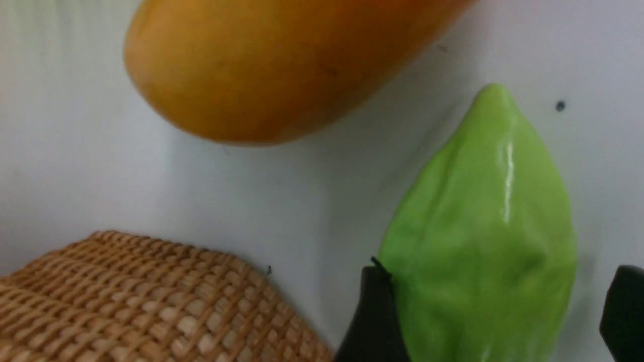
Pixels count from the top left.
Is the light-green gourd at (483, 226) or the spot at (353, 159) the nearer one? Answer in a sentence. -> Pretty sure it's the light-green gourd at (483, 226).
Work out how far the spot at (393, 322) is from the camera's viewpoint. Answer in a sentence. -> That's 8.9 cm.
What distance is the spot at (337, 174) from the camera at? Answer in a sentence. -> It's 15.4 cm away.
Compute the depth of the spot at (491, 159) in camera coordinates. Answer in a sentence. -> The camera is 10.8 cm from the spot at (491, 159).
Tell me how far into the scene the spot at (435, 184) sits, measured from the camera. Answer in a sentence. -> The depth is 11.6 cm.
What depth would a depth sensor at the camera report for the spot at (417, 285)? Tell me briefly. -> Approximately 11.5 cm.
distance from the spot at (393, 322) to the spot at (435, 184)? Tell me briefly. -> Looks like 4.1 cm.
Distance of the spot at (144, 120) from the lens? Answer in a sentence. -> Its depth is about 19.4 cm.
